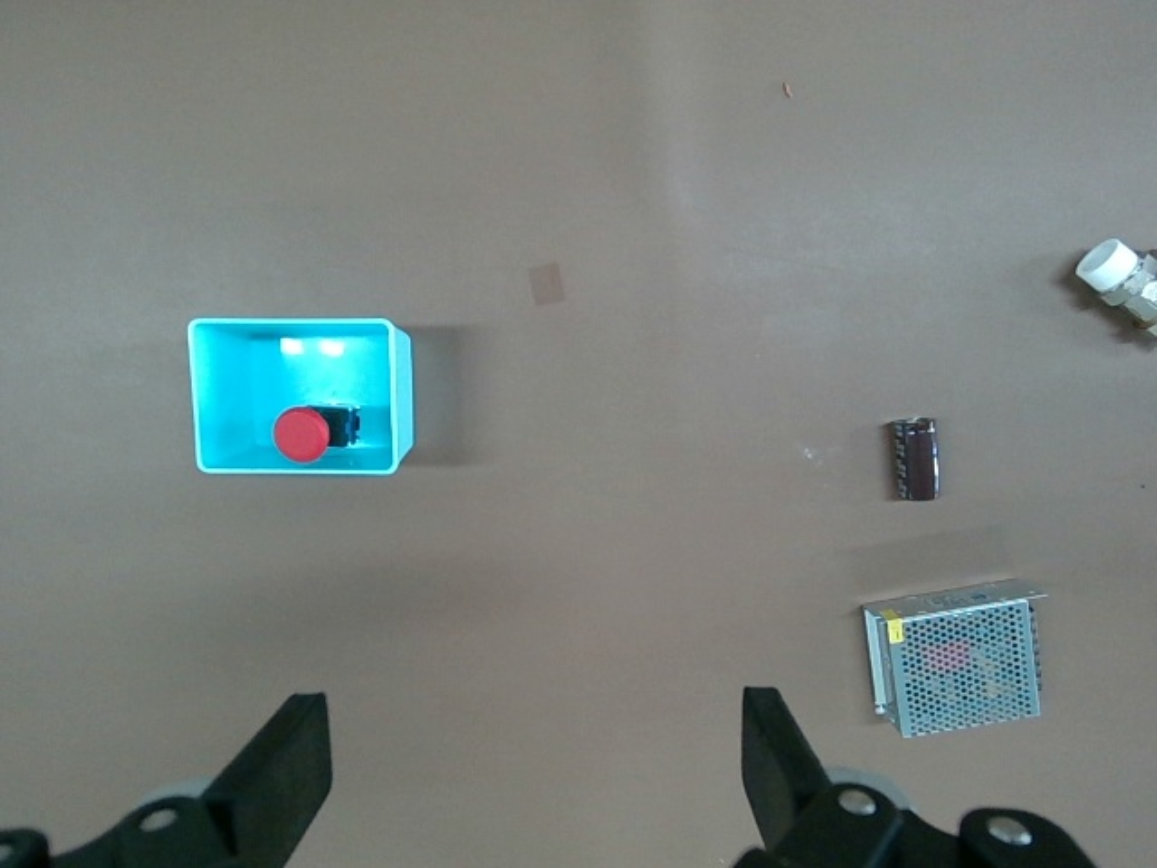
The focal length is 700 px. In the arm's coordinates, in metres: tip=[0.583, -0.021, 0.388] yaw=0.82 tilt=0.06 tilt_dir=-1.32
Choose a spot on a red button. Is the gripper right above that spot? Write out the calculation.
Red button: at (302, 429)
Spot straight below the gripper: (586, 451)
Error right in the picture ≈ -0.192 m
Error up in the picture ≈ 0.031 m
Picture right, in the arm's axes = (cos(yaw), sin(yaw)) = (cos(0.82), sin(0.82)) = (0.682, 0.731)
Picture up, in the arm's axes = (-sin(yaw), cos(yaw)) = (-0.731, 0.682)
Move = error right · picture right + error up · picture up = -0.192 · (0.682, 0.731) + 0.031 · (-0.731, 0.682) = (-0.154, -0.119) m
New position = tip + move = (0.583, -0.021) + (-0.154, -0.119) = (0.429, -0.140) m
Length of the move = √((-0.154)² + (-0.119)²) = 0.195 m
Lined up (within 0.02 m)? 0.195 ≥ 0.02, so no
